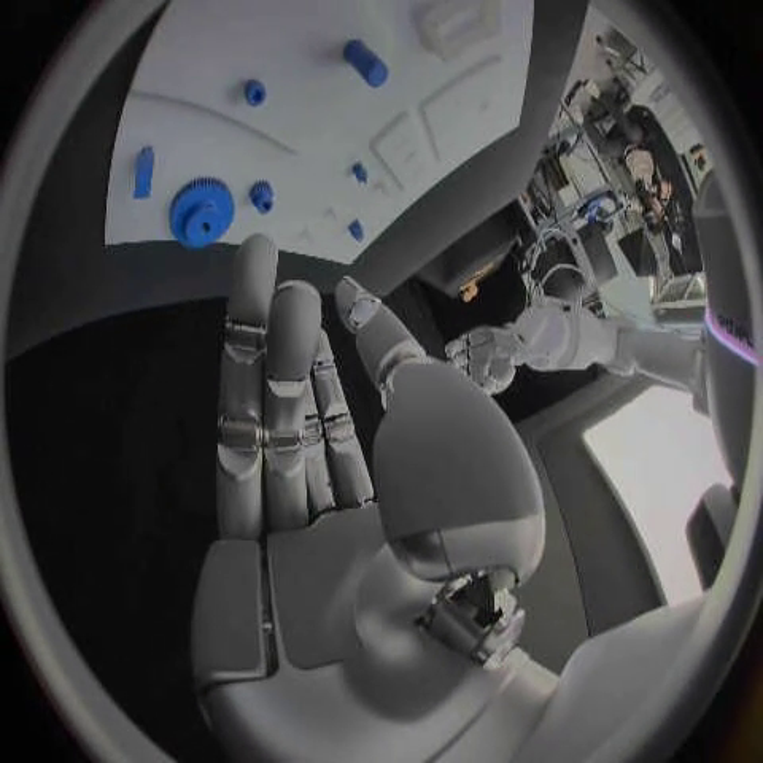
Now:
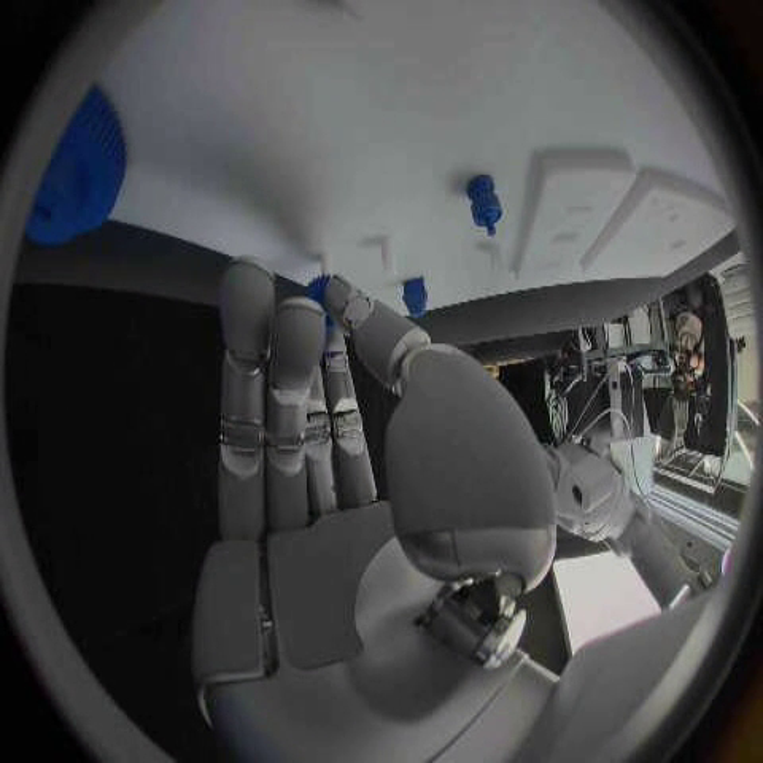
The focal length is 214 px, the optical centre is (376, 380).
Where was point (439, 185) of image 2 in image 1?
[342, 177]
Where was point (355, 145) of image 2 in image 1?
[309, 182]
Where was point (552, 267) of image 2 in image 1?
[423, 174]
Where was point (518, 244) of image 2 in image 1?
[392, 176]
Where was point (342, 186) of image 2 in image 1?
[308, 197]
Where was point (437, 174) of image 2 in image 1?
[339, 174]
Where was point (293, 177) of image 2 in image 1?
[291, 201]
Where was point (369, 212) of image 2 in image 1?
[320, 201]
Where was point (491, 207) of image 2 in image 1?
[362, 173]
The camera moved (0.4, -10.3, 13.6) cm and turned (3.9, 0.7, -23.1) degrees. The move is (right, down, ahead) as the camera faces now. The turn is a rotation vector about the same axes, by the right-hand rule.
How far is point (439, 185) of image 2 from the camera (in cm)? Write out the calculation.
Same point in image 1: (342, 177)
Lens distortion: too large to triangulate
Depth by eye ≈ 7.8 cm
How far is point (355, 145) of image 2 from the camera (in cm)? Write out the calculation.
Same point in image 1: (309, 182)
Lens distortion: too large to triangulate
Depth by eye ≈ 5.9 cm
